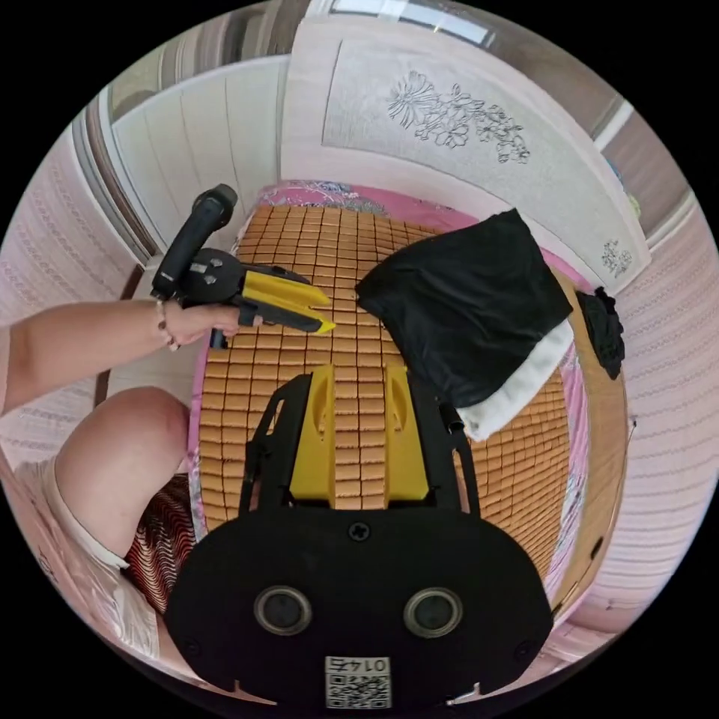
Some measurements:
(1) What depth would a depth sensor at the camera report for the point at x=509, y=231? I need it in cm. Reply in plain English.
Solution: Approximately 24.4 cm.
(2) What depth would a depth sensor at the camera report for the point at x=321, y=538? I need it in cm. Reply in plain English.
Solution: Approximately 4.2 cm.
(3) What depth would a depth sensor at the camera report for the point at x=419, y=473? I need it in cm. Reply in plain English.
Solution: Approximately 6.3 cm.
(4) What depth would a depth sensor at the camera report for the point at x=192, y=327? I need it in cm. Reply in plain English.
Solution: Approximately 14.1 cm.
(5) What depth would a depth sensor at the camera report for the point at x=404, y=479? I need it in cm. Reply in plain English.
Solution: Approximately 6.2 cm.
(6) What depth would a depth sensor at the camera report for the point at x=341, y=443? I need it in cm. Reply in plain English.
Solution: Approximately 28.4 cm.
